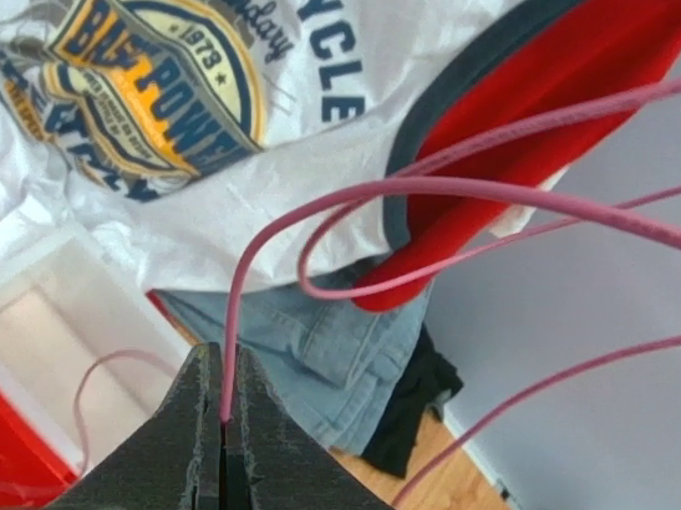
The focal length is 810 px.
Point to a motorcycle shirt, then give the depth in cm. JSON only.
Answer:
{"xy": [206, 51], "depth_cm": 50.4}

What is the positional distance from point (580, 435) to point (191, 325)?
374 millimetres

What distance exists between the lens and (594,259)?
0.68 meters

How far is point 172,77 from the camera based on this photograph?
496 millimetres

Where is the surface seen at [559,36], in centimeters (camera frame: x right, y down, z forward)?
(12.3, -12.5, 48.5)

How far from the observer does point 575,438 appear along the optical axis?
2.513ft

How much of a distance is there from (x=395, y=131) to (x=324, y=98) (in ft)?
0.16

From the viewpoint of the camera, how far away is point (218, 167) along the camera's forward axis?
52.8 cm

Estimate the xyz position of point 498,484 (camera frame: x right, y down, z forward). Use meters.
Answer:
(0.147, 0.219, 0.793)

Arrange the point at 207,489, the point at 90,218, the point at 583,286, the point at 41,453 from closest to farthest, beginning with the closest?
the point at 207,489 < the point at 41,453 < the point at 90,218 < the point at 583,286

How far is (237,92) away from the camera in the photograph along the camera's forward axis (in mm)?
509

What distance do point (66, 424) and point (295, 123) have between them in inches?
10.00

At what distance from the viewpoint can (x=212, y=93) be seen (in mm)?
507

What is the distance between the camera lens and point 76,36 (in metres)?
0.51

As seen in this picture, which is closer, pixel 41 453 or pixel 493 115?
pixel 41 453

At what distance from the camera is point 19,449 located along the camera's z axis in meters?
0.44

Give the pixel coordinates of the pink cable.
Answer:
(543, 197)

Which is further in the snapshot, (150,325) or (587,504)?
(587,504)

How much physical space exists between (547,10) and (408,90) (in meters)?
0.09
